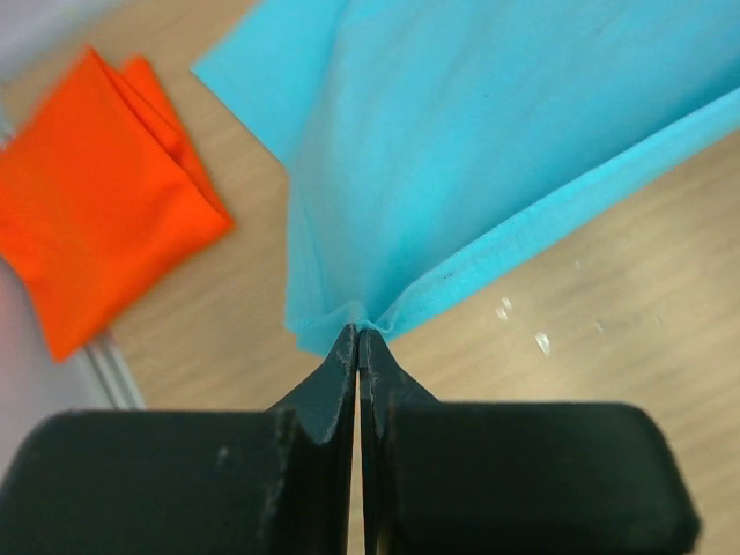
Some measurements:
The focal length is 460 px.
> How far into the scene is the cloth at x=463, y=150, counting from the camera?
about 0.332 metres
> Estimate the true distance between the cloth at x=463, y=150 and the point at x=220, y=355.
about 0.276 metres
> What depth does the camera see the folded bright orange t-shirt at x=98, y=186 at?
about 0.412 metres
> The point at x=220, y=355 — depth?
about 0.415 metres
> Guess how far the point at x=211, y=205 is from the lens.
about 0.394 metres
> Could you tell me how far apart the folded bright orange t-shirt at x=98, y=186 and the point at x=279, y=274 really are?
about 0.185 metres
